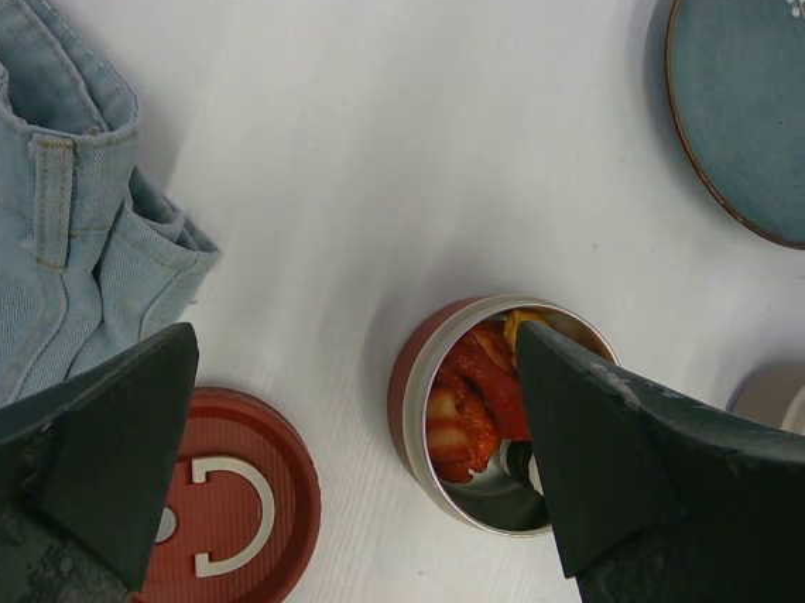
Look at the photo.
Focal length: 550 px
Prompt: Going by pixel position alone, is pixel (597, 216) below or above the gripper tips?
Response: Above.

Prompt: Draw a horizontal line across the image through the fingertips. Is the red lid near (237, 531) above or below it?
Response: Below.

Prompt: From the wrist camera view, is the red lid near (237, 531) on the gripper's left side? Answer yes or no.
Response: Yes.

